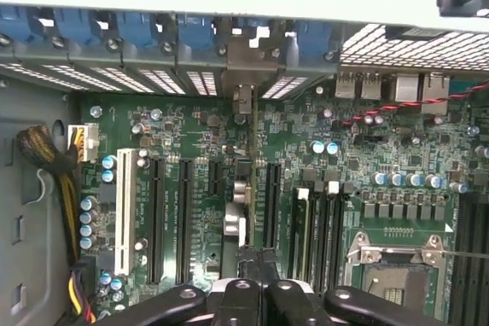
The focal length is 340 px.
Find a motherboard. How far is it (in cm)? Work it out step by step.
Position in the image: (356, 202)
Edge pixels: (82, 197), (462, 207)
Span in the image = sqrt((462 - 82)^2 + (207 - 197)^2) = 380 px
Real span: about 27.5 cm
Distance = focal length * real span / span in the image = 340 * 27.5 / 380 = 24.6 cm
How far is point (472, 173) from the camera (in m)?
0.245
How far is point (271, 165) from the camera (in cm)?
23.2
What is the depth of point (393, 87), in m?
0.215
